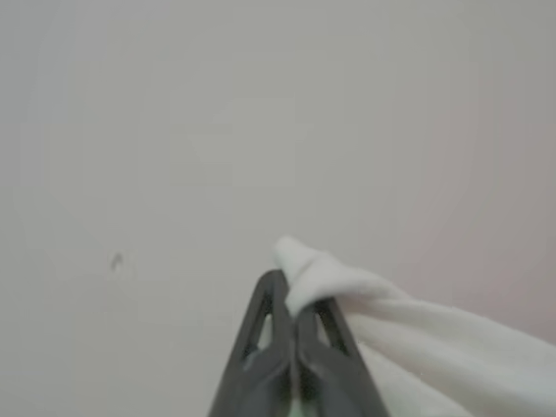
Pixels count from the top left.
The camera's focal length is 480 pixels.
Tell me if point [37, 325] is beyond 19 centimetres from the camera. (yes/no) yes
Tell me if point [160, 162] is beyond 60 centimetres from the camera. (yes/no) no
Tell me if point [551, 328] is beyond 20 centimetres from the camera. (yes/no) yes
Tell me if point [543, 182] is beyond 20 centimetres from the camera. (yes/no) yes
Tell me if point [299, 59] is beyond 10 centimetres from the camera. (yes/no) yes
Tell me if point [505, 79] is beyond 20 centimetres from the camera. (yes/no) yes
